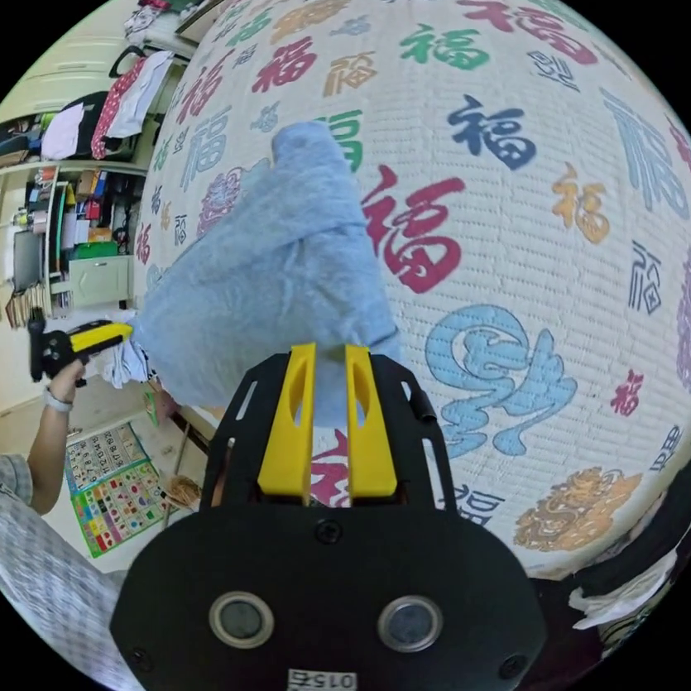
[request] Which is nearest the camera out of the spot at pixel (x=492, y=458) and the spot at pixel (x=524, y=305)?
[reply] the spot at pixel (x=524, y=305)
[request] Tell me the distance from the camera to the spot at pixel (x=496, y=349). Measure in mm.
[reply] around 228 mm
[request] Camera distance of the spot at pixel (x=414, y=194)? Measure in mm.
[reply] around 227 mm
[request] Tell me the distance from the camera to the spot at pixel (x=466, y=501). Measure in mm.
[reply] around 280 mm
[request] Check whether the distance from the camera to the spot at pixel (x=477, y=392) is below 100 mm. Yes or no?
[reply] no
[request] Given 100 mm, is the spot at pixel (x=392, y=276) nearer the camera than that? Yes or no?
[reply] no
